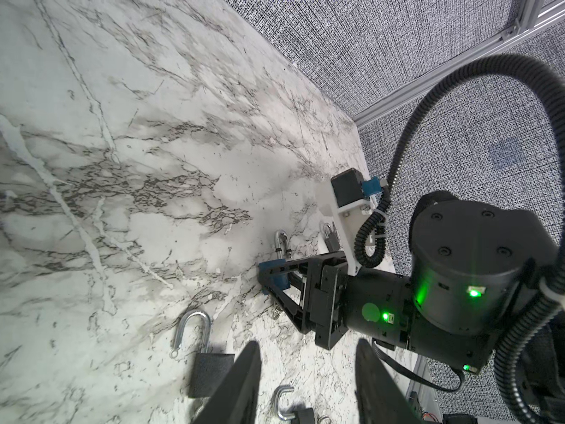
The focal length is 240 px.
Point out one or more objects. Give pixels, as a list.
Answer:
- small metal ring (275,312)

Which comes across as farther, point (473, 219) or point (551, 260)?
point (473, 219)

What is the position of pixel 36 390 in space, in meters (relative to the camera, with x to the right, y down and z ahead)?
(-0.127, 0.087, 0.136)

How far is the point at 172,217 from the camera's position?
217 mm

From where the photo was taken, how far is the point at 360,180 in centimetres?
21.9

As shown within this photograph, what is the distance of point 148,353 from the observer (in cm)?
17.6

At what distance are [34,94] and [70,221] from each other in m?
0.081

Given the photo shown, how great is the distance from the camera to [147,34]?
25.4 centimetres

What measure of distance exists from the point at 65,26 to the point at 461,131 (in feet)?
2.707

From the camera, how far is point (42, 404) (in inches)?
5.37

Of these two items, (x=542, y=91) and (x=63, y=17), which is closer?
(x=542, y=91)

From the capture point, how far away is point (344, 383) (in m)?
0.336

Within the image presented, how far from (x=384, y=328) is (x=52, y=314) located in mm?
218

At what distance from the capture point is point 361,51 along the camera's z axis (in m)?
0.570

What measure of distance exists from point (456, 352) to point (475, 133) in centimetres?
70.9

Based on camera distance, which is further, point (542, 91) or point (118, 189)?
point (118, 189)

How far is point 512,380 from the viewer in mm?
127

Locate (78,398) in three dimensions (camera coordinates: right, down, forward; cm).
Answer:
(-11.4, 9.9, 14.6)
